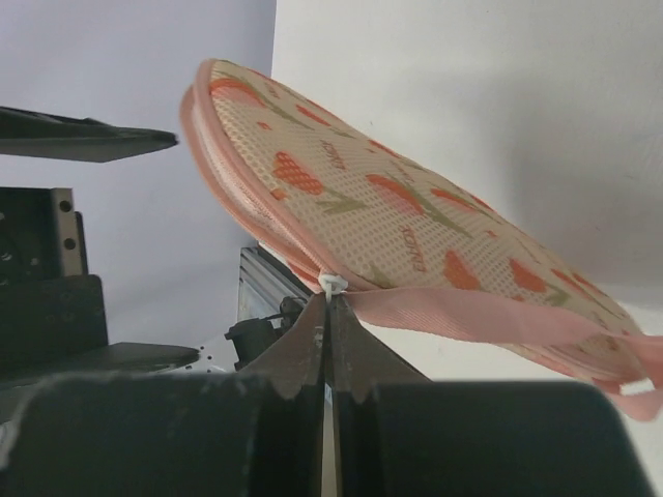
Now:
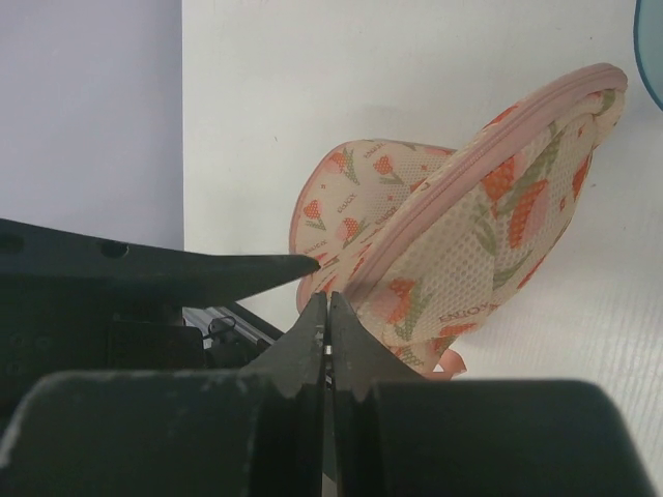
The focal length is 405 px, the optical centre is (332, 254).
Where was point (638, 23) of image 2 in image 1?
out of view
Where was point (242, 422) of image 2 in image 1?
on the gripper
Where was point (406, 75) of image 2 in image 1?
[539, 65]
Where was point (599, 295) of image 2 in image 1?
out of view
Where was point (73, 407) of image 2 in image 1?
on the gripper
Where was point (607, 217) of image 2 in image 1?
out of view
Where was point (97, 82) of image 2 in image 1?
[191, 50]
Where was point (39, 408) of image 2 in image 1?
on the gripper
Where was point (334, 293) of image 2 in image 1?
on the gripper
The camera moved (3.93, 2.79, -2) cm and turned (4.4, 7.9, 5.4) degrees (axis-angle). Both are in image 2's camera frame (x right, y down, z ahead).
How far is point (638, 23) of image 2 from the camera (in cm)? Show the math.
Match in image 1: out of view, so can't triangulate
Depth ≈ 20.0 cm
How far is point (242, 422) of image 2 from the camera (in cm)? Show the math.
Match in image 1: it moves with the camera, so can't triangulate
Depth ≈ 3.1 cm
